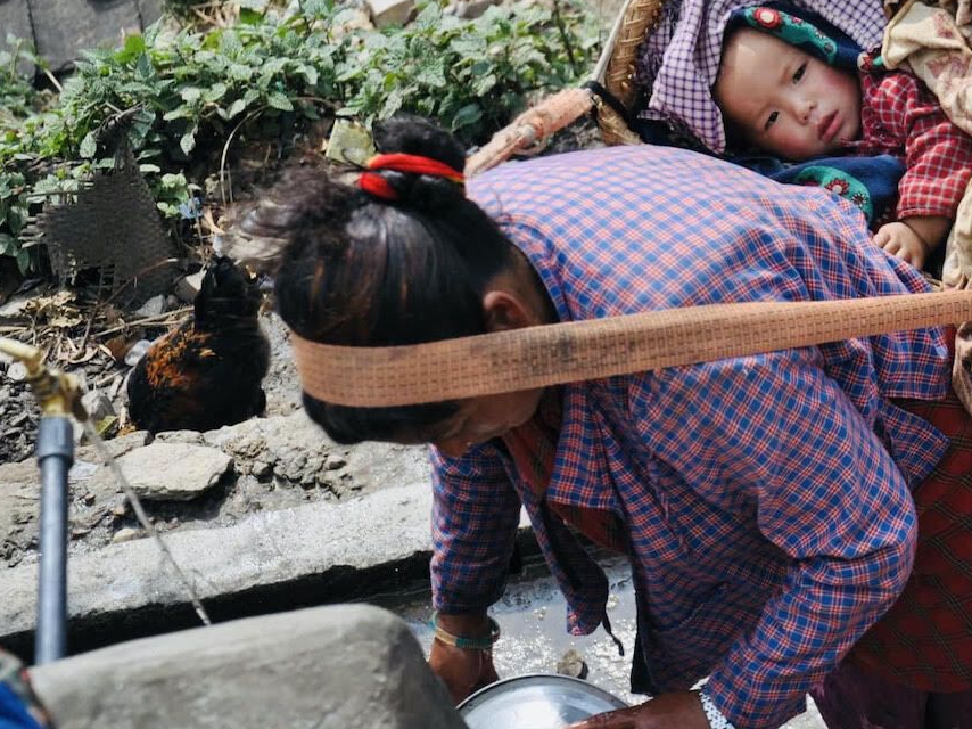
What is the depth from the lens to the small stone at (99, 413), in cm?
451.2
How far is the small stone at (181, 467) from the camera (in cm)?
379.3
